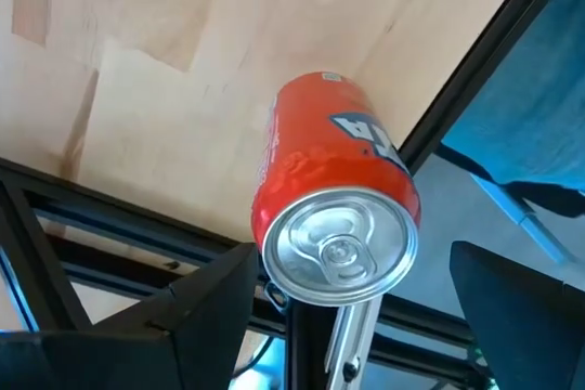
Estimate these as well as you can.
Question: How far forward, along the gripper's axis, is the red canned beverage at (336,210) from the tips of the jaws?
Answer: Still 14 millimeters.

